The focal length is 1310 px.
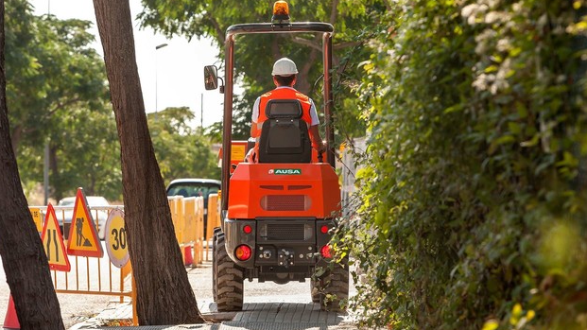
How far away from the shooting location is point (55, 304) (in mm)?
9274

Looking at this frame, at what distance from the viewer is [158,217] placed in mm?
11953

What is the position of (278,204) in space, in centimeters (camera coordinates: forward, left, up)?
(1237, 14, -38)

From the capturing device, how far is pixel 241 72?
34434 millimetres

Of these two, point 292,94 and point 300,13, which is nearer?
point 292,94

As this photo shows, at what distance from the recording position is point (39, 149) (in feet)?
196

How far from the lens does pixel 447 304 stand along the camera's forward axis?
5649 millimetres

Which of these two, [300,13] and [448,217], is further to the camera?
[300,13]

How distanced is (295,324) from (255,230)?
4.57ft

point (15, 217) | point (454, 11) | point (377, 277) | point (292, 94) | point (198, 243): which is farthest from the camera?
point (198, 243)

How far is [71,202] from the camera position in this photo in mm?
49061

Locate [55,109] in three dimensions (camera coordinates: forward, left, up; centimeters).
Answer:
(5665, 1031, 241)

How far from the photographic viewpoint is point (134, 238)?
39.0 ft

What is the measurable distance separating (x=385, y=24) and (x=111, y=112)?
5819 centimetres

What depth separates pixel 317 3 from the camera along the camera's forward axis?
28.8 metres

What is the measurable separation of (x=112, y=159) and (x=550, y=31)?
67.9 meters

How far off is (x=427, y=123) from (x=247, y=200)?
712 cm

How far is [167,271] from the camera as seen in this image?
12.0 metres

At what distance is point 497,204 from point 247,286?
13.5 metres

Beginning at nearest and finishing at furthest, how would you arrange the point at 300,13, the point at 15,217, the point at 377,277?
the point at 377,277
the point at 15,217
the point at 300,13

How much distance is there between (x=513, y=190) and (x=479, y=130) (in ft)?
0.93

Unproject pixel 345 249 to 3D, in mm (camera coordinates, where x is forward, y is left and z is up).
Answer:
(8071, -321, -519)
